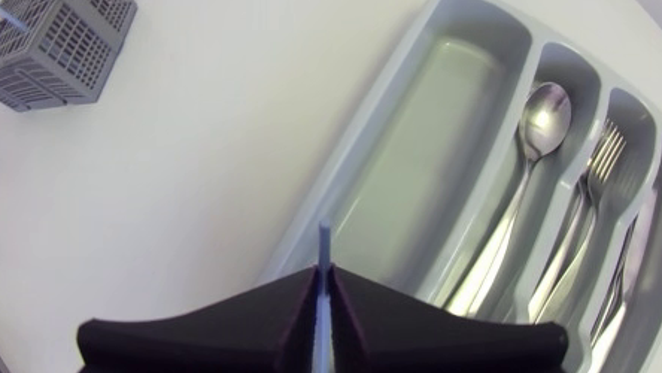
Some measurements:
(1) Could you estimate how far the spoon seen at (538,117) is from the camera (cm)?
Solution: About 22.0 centimetres from the camera.
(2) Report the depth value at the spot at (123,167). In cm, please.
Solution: Somewhere near 27.5 centimetres.
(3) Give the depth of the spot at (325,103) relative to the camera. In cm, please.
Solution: About 26.6 centimetres from the camera.
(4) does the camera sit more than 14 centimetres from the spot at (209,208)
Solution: yes
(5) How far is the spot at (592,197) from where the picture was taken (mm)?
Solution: Around 213 millimetres.
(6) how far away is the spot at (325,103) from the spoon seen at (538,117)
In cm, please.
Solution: approx 17.0 centimetres
